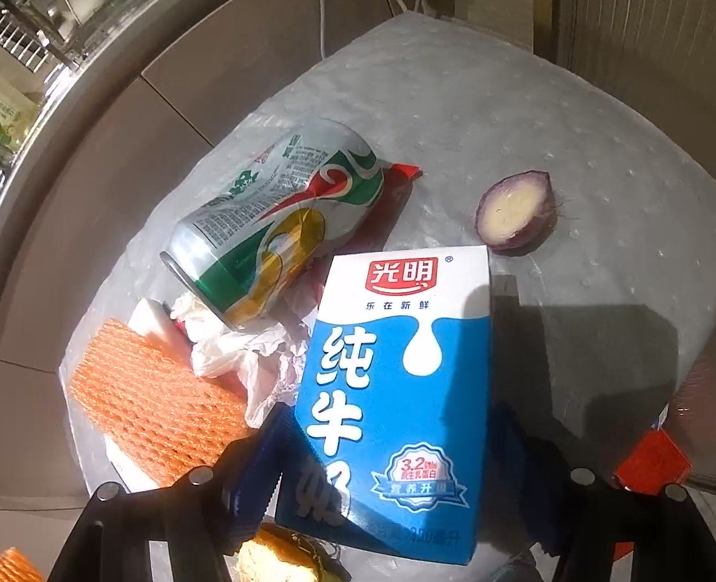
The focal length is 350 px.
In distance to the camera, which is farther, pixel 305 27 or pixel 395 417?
pixel 305 27

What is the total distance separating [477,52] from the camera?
0.23 m

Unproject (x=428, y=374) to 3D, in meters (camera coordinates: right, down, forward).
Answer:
(0.021, 0.025, 0.100)

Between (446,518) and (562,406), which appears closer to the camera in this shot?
(446,518)

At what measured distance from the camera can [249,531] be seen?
0.228 ft

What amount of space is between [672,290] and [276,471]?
0.682ft

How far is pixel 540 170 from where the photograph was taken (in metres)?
0.18

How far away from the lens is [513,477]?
8.1 centimetres

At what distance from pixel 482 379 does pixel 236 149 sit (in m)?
0.28

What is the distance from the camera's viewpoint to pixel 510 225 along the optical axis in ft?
0.51

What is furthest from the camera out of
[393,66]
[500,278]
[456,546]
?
[393,66]

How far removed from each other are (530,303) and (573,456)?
8.0cm

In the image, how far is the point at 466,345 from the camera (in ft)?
0.33

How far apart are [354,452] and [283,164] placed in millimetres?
133

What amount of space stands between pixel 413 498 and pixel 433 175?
178 millimetres

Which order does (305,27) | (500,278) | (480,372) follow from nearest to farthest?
1. (480,372)
2. (500,278)
3. (305,27)

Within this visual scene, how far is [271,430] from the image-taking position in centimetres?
9.5

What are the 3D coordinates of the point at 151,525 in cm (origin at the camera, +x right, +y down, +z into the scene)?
(-5.3, 5.5, 5.9)

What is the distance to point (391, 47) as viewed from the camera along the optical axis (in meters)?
0.27

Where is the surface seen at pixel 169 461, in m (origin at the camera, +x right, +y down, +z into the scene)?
(-0.112, 0.095, 0.161)

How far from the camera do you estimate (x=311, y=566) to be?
0.444 ft

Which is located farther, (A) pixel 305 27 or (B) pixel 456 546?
(A) pixel 305 27

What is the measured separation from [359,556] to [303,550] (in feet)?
0.10
